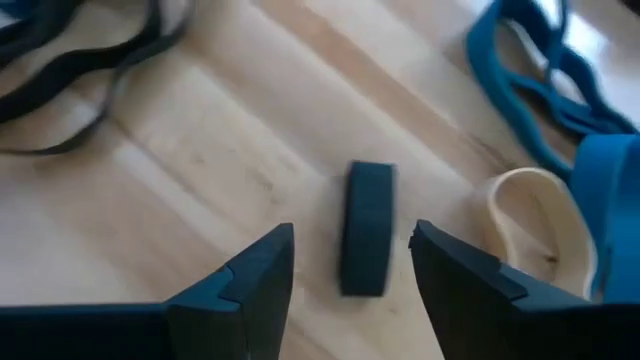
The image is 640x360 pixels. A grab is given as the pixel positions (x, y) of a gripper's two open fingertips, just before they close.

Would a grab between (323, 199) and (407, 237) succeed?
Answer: Yes

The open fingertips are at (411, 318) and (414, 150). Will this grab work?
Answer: No

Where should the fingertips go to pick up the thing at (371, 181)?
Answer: [[319, 224], [409, 234]]

